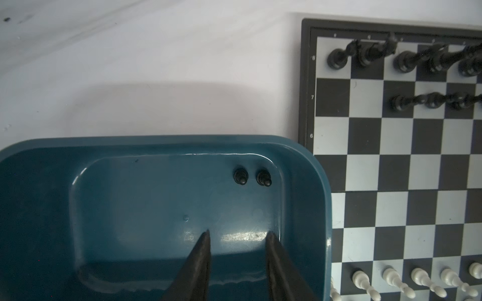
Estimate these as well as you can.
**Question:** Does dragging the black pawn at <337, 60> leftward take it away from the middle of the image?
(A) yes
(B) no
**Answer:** B

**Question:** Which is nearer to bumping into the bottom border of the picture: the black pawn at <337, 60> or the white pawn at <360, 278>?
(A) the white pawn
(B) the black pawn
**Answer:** A

